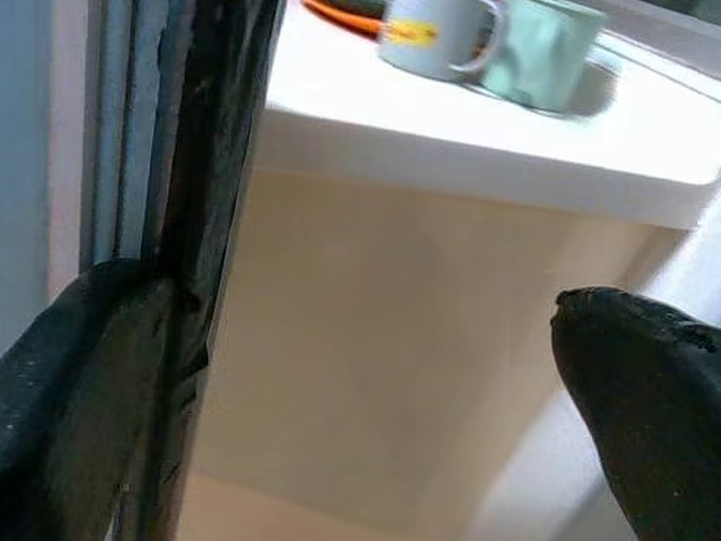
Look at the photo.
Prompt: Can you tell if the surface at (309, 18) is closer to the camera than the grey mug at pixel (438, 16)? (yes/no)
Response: no

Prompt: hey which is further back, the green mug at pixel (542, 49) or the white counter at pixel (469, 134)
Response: green mug

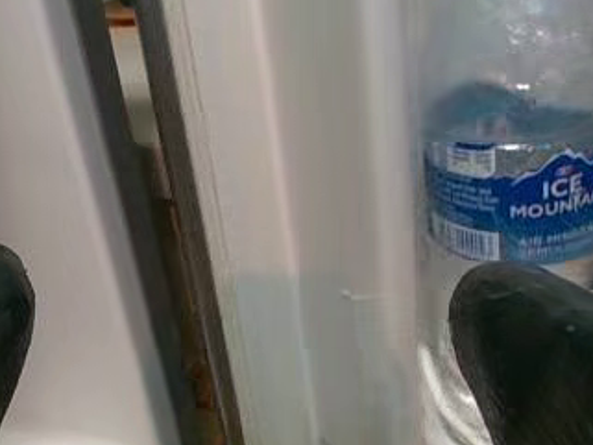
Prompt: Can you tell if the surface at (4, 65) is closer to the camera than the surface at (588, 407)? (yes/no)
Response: no

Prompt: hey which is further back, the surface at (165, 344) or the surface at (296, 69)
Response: surface at (165, 344)

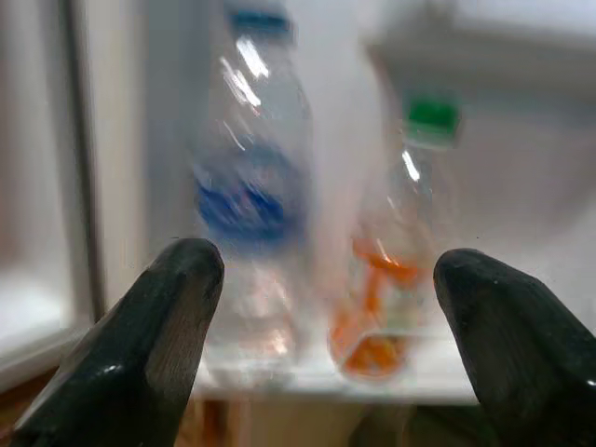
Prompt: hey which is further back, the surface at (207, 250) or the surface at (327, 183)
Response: surface at (327, 183)

